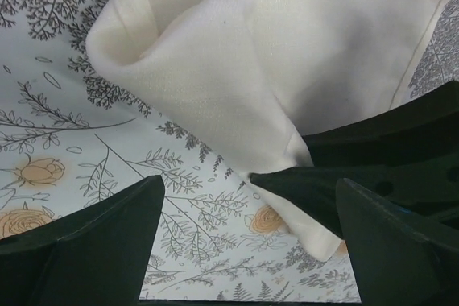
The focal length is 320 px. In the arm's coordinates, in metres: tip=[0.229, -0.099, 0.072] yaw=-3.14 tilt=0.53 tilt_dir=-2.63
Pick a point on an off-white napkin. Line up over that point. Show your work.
Off-white napkin: at (299, 52)
Going straight down, the gripper lands at: (220, 146)
Error right in the picture ≈ 0.059 m
Error up in the picture ≈ 0.038 m
Picture right, in the arm's axes = (cos(yaw), sin(yaw)) = (cos(-3.14), sin(-3.14)) = (-1.000, -0.002)
Picture up, in the arm's axes = (-sin(yaw), cos(yaw)) = (0.002, -1.000)
Move = error right × picture right + error up × picture up = 0.059 × (-1.000, -0.002) + 0.038 × (0.002, -1.000) = (-0.059, -0.038) m
Target = tip + move = (0.229, -0.099) + (-0.059, -0.038) = (0.170, -0.137) m
Distance to move = √((-0.059)² + (-0.038)²) = 0.070 m
Already lined up (within 0.02 m)? 0.070 ≥ 0.02, so no
